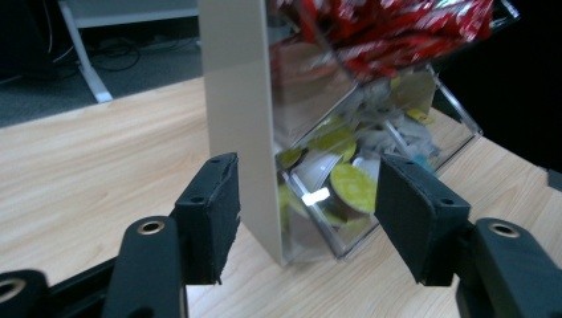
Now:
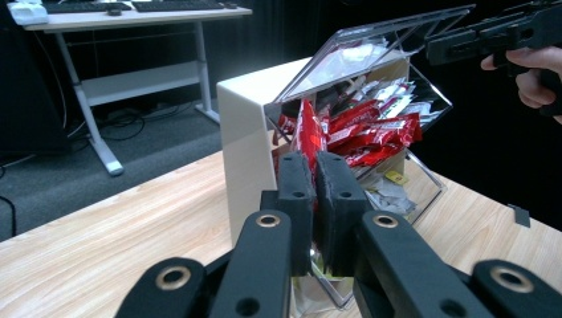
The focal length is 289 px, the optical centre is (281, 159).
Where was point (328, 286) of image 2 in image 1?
[326, 231]
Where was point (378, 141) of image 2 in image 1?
[427, 27]
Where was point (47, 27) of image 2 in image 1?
out of view
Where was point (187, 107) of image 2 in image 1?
[187, 43]
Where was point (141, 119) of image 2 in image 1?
[136, 51]
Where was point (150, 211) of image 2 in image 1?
[119, 130]
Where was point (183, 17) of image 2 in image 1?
out of view
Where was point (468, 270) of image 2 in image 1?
hidden
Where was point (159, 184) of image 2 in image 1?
[135, 102]
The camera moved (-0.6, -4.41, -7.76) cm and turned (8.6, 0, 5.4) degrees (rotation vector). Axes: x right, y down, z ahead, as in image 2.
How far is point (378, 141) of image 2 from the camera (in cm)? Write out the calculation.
Same point in image 1: (427, 27)
Lens distortion: small
Without the rotation = (427, 27) rotated by (-8.6, 0, -5.4) degrees = (408, 64)
Shift in y = 64 - 141 = -77 px
Pixels from centre = 64 - 159 = -95 px
Depth = (focal length · move down - pixels from centre · move ahead) / shift = (289 · (-4.41) - (-95) · (-7.76)) / (-77) = (-1274.49 - 737.2) / (-77) = -2011.69 / (-77) = 26.1 cm
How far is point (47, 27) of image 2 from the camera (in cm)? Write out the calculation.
Same point in image 1: out of view, so can't triangulate
Depth by eye ≈ 104.4 cm
